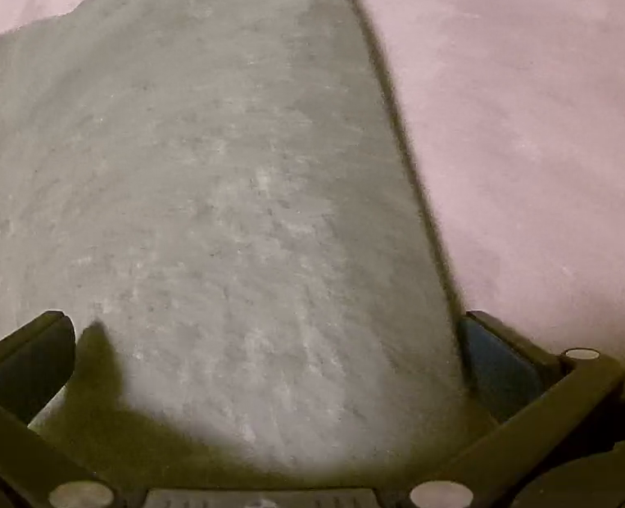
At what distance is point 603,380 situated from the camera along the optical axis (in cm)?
8.8

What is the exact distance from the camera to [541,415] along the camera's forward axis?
0.080 metres

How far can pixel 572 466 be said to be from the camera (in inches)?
2.57

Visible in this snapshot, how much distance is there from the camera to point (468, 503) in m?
0.062

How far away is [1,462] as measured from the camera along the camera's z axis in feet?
0.209

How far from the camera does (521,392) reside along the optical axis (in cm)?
10.8

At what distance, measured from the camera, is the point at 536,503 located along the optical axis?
0.198 ft

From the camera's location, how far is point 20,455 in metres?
0.066
